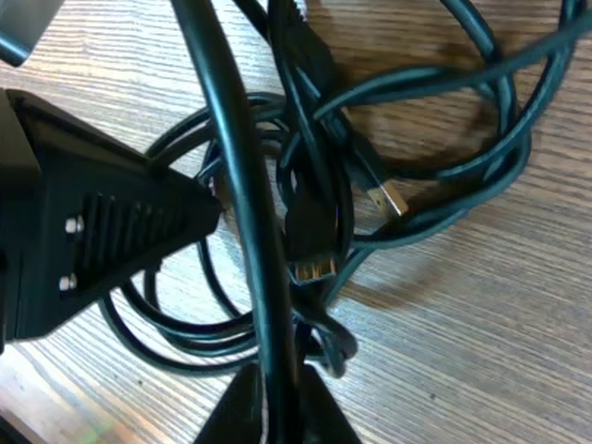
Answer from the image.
Please report the distance between the lens and point 113,377.
Looks like 334 mm.
Is point 15,121 in front of point 377,399, as seen from the camera?
yep
Quick one: depth of point 445,162?
170 mm from the camera.
What's the distance to point 464,197 from the camera position?
Somewhere near 163 mm.
depth from camera for point 173,25
The camera is 218 mm from point 173,25.
Point 173,25 is how far from point 445,162?
Roughly 140 mm.
what is distance between point 377,399 and point 464,197
Around 103 mm, point to point.
please estimate depth for point 524,259
About 165 mm from the camera.
